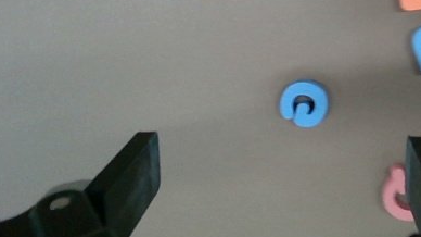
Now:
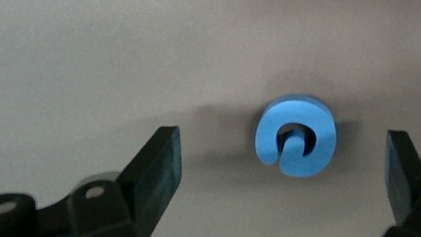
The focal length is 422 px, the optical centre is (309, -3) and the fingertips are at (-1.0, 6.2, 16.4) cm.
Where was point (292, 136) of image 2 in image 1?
[301, 103]
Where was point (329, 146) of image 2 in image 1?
[323, 109]
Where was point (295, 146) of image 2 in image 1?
[303, 109]
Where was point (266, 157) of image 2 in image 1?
[286, 114]
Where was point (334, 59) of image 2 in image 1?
[326, 59]
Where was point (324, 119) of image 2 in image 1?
[320, 93]
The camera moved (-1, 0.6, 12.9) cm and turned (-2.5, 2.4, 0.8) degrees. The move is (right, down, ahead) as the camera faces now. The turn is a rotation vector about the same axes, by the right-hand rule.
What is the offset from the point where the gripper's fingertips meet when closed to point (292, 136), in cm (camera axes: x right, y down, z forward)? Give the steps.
Match in image 1: (301, 103)
Lens distortion: small
Corrected for the turn = (301, 103) rotated by (2.5, -2.4, -0.8) degrees = (285, 84)
Shift in y = 84 - 136 = -52 px
Pixels from centre = 84 - (-3) = 87 px
Depth = (focal length * move down - pixels from centre * move ahead) / shift = (422 * 0.6 - 87 * 12.9) / (-52) = (253.2 - 1122.3) / (-52) = -869.1 / (-52) = 16.7 cm
Right of the camera = (x - centre x) * depth / focal length = (292 - 309) * 16.7 / 422 = -0.7 cm
Down from the camera = (y - centre y) * depth / focal length = (136 - (-3)) * 16.7 / 422 = 5.5 cm
From the fingertips = (right, down, depth) - fingertips = (-0.7, 5.5, 16.7) - (-1.0, 6.2, 16.4) = (0.3, -0.7, 0.3) cm
Would closing now pinch that exact spot? yes
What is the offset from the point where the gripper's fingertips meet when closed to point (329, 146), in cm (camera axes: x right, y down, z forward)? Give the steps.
Match in image 1: (323, 109)
Lens distortion: small
Corrected for the turn = (323, 109) rotated by (2.5, -2.4, -0.8) degrees = (307, 89)
Shift in y = 89 - 146 = -57 px
Pixels from centre = 89 - (-3) = 92 px
Depth = (focal length * move down - pixels from centre * move ahead) / shift = (422 * 0.6 - 92 * 12.9) / (-57) = (253.2 - 1186.8) / (-57) = -933.6 / (-57) = 16.4 cm
Right of the camera = (x - centre x) * depth / focal length = (329 - 309) * 16.4 / 422 = 0.8 cm
Down from the camera = (y - centre y) * depth / focal length = (146 - (-3)) * 16.4 / 422 = 5.8 cm
From the fingertips = (right, down, depth) - fingertips = (0.8, 5.8, 16.4) - (-1.0, 6.2, 16.4) = (1.8, -0.4, 0.0) cm
Would closing now pinch that exact spot? yes
